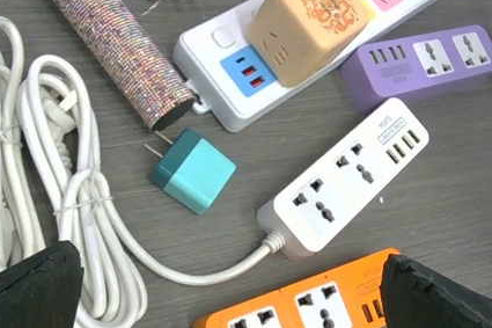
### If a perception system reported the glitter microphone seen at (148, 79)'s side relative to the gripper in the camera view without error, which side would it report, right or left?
left

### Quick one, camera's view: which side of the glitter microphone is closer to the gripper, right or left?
right

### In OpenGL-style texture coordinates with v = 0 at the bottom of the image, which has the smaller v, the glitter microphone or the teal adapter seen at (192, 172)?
the teal adapter

